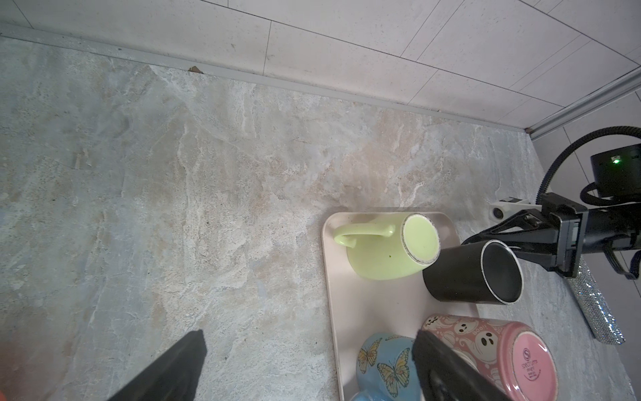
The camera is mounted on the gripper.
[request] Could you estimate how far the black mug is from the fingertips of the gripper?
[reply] 294 mm
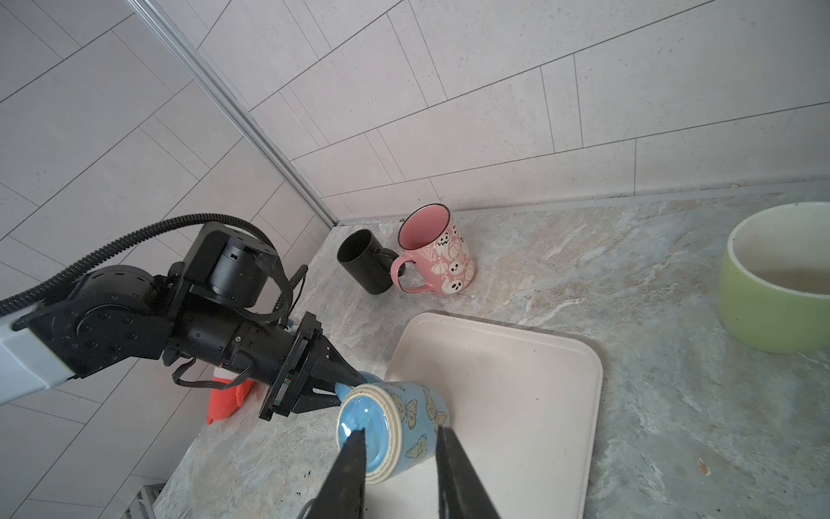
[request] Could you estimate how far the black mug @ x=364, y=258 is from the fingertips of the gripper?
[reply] 445 mm
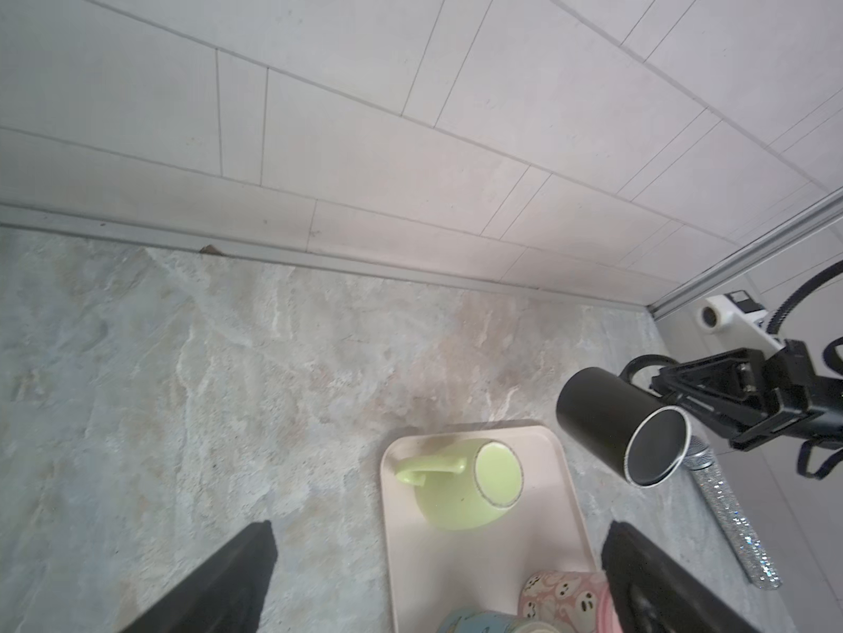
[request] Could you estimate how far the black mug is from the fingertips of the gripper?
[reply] 281 mm
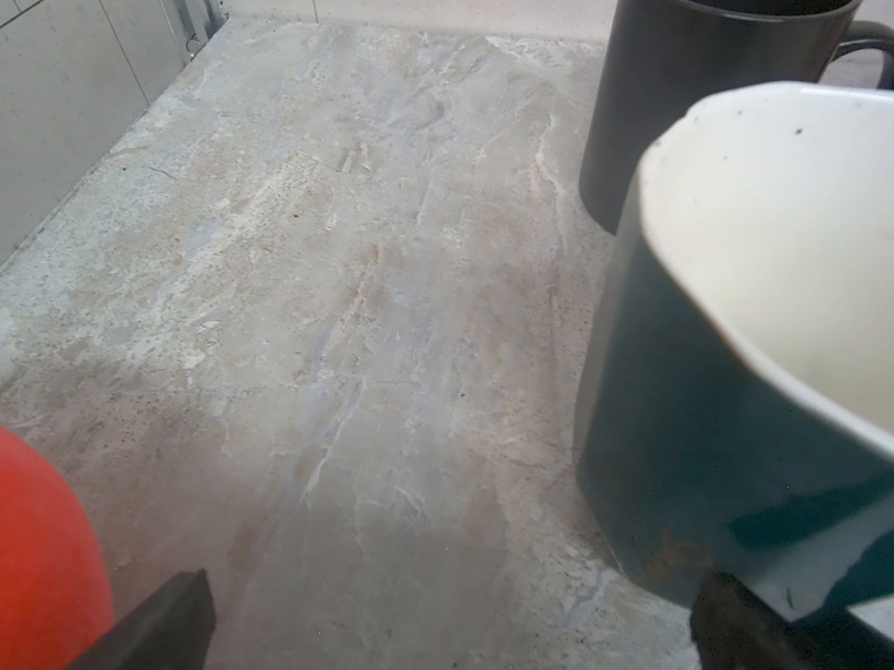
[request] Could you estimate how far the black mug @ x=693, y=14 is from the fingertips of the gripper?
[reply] 175 mm
